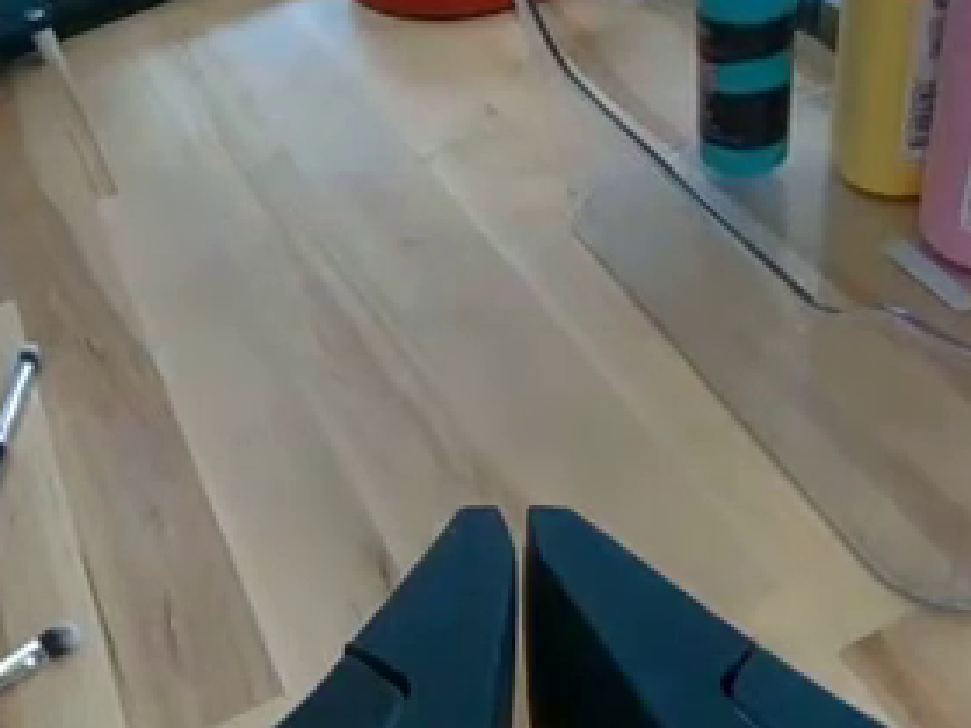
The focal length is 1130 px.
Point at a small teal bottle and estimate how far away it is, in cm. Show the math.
Location: (743, 5)
Endpoints: (697, 27), (795, 27)
Size in the image = 795 - 697 = 98 px
Physical size: about 3.3 cm
Distance = focal length * physical size / size in the image = 1130 * 3.3 / 98 = 38.1 cm
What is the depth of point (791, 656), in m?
0.295
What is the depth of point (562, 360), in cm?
38.7
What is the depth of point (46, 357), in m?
0.436
